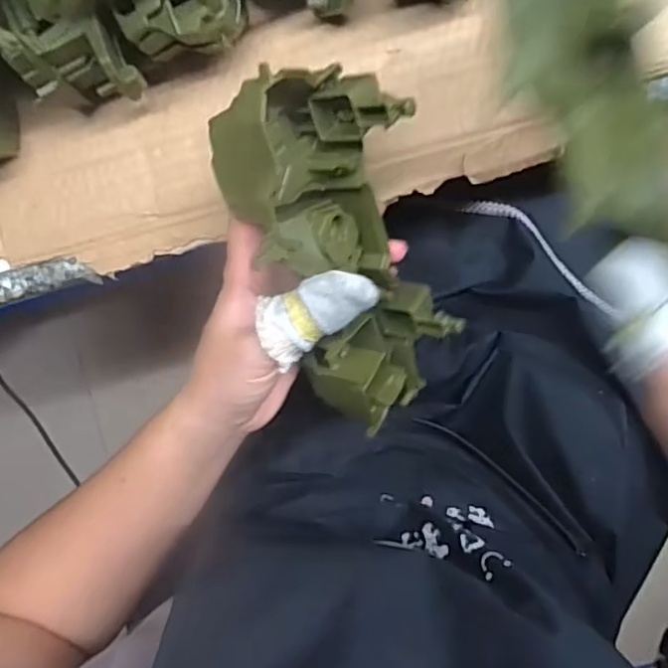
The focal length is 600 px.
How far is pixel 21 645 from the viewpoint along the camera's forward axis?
29.9 centimetres

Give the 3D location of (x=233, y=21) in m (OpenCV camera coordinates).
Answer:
(-0.049, -0.153, 0.292)

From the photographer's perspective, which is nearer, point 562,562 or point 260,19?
point 260,19

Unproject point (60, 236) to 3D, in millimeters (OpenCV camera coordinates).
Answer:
(-158, -57, 345)

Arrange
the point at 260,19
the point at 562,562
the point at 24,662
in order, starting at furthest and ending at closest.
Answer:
1. the point at 562,562
2. the point at 260,19
3. the point at 24,662

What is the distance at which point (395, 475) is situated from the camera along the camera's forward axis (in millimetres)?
406

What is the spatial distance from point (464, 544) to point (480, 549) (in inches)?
0.40

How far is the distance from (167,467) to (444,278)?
0.240m

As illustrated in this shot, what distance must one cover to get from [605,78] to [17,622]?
1.230 feet

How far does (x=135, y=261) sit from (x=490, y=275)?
0.804ft

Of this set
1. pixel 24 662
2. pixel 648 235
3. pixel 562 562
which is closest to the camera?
pixel 648 235

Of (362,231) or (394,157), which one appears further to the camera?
(394,157)

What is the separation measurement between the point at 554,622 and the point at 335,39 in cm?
31.2

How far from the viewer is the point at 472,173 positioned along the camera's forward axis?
31.8cm

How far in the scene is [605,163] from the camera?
0.770 feet

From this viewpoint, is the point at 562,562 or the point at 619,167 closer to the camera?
the point at 619,167

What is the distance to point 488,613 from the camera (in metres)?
0.277

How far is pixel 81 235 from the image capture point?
0.342m

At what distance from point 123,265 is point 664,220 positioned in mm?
272

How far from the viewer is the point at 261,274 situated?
278 mm

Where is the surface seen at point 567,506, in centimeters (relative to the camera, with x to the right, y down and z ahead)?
(16.8, 12.4, 43.0)

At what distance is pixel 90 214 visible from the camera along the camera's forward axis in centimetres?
34.1

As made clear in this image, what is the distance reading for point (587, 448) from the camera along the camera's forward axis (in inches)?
16.81
